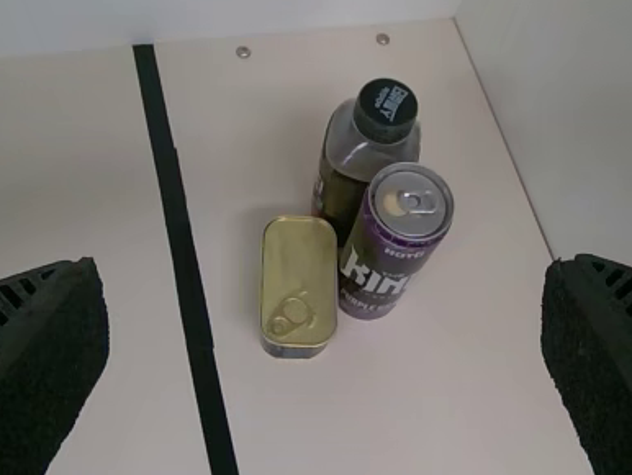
* **distance between the tin @ column 298, row 284 and the bottle @ column 362, row 153 (cm):** 11.1
* **closer: the tin @ column 298, row 284 or the can @ column 393, row 243:** can
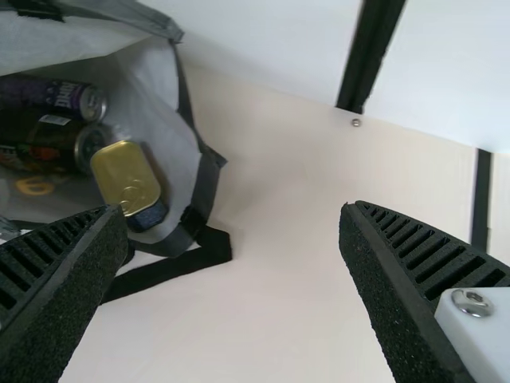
* **distance between the tin @ column 126, row 175 and the gray bag @ column 205, row 186 (cm):** 9.3
